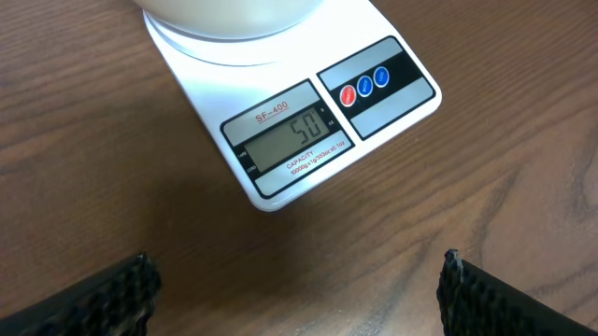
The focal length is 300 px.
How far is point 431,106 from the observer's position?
20.6 centimetres

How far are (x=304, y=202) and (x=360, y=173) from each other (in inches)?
1.67

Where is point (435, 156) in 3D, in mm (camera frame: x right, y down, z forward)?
(93, -9, 209)

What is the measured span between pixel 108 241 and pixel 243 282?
8.5 centimetres

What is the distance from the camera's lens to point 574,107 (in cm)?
22.9

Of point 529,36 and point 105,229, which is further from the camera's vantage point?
point 529,36

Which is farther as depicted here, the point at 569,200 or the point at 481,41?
the point at 481,41

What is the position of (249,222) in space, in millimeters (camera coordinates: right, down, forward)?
(-32, 33, 188)

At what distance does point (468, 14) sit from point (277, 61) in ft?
0.590

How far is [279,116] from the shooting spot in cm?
19.1

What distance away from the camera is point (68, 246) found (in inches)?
6.99

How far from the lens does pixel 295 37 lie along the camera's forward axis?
19.7cm

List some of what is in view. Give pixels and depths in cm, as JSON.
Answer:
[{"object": "scale", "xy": [279, 84], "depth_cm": 19.7}]

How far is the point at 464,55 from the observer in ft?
0.791

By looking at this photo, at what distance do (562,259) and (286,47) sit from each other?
0.727ft

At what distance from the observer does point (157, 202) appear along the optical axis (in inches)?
7.43

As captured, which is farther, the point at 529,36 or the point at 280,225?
the point at 529,36

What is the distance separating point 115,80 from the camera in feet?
0.711
